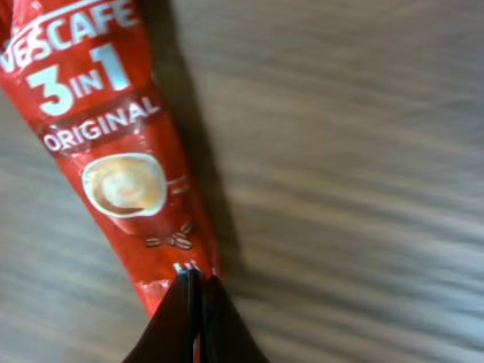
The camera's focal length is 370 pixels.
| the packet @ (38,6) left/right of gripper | left |
